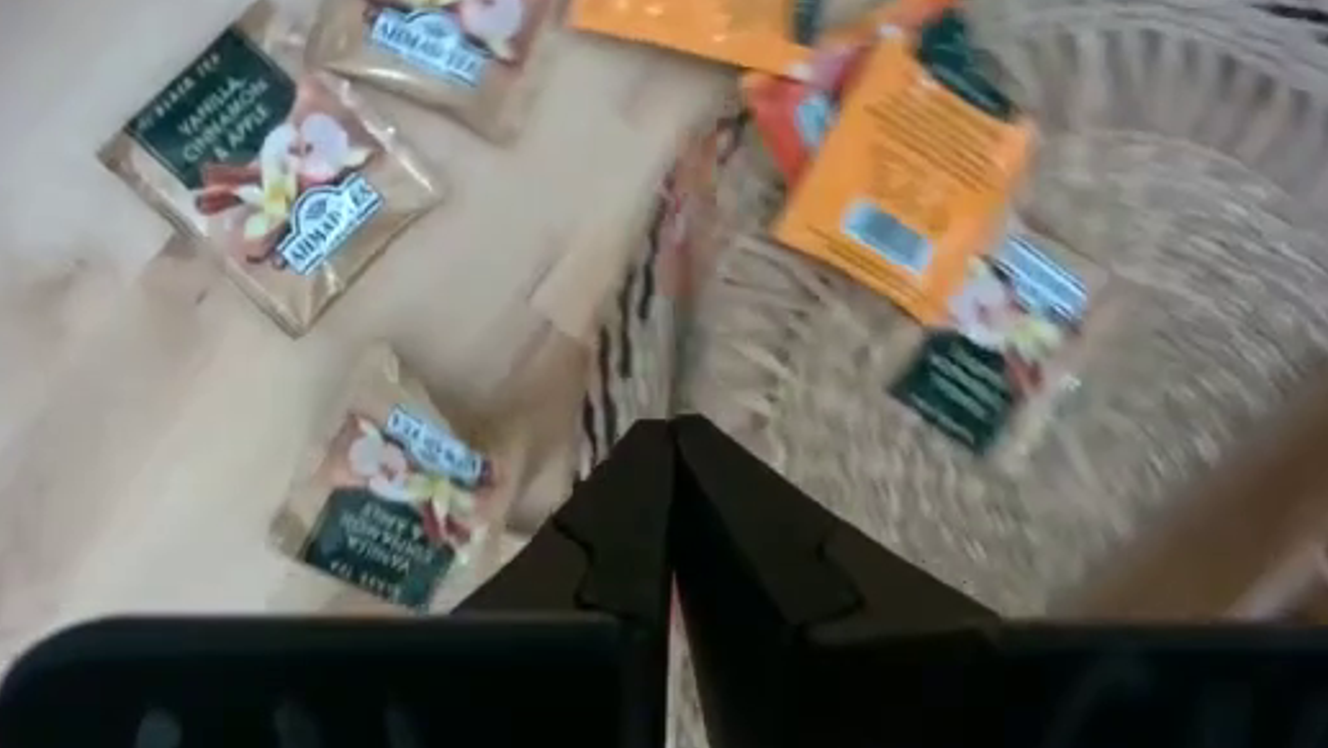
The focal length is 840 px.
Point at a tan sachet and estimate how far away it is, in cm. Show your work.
Location: (260, 155)
Edge pixels: (179, 75), (368, 264)
Size in the image = sqrt((368 - 179)^2 + (264 - 75)^2) = 267 px
Actual size ≈ 7.4 cm
Depth = focal length * actual size / size in the image = 840 * 7.4 / 267 = 23.3 cm
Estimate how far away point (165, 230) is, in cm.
23.8
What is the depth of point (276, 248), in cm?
24.3
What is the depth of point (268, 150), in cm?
24.0
